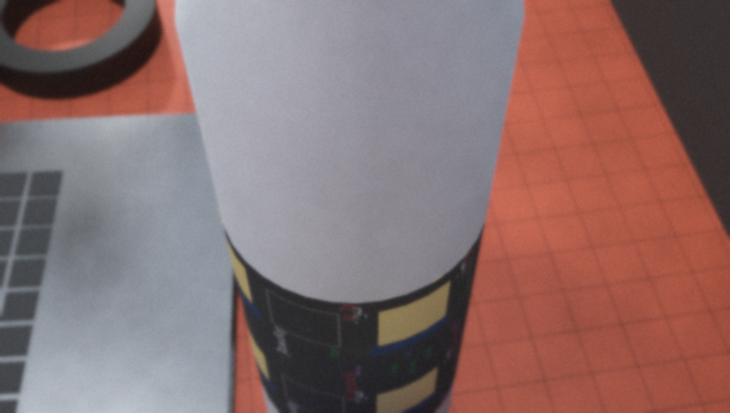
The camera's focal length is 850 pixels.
* **viewer distance to point column 517, row 211 (centimeters):** 46.3
* **line length point column 1, row 192 to point column 92, row 147 (centimeters):** 5.3
* **dist point column 251, row 33 to point column 517, row 211 (centimeters):** 30.0
* **point column 251, row 33 z-depth (centimeters):** 18.6
* **point column 1, row 192 depth from viewpoint (centimeters):** 45.4
* **closer one (point column 280, row 87, point column 132, row 304):** point column 280, row 87
* **point column 702, row 173 depth (centimeters):** 47.1
